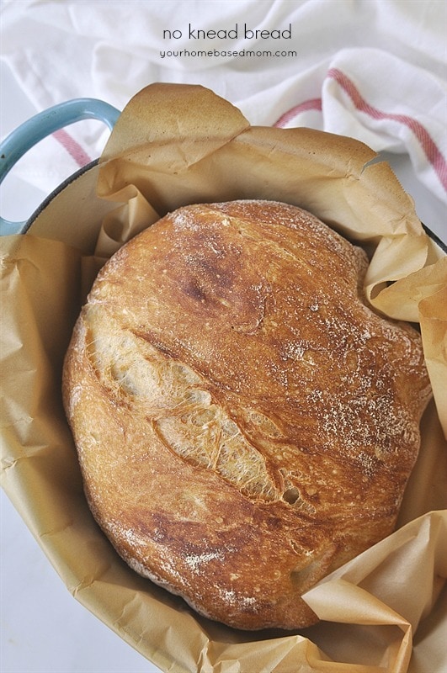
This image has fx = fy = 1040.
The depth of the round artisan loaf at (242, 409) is 53 cm.
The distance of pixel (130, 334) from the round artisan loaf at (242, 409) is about 7 cm.
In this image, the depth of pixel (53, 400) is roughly 58 cm.
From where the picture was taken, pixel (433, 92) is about 62 cm away.
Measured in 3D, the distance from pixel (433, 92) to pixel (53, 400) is 29 cm.
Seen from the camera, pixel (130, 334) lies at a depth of 54 cm.
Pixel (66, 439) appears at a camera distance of 57 cm.
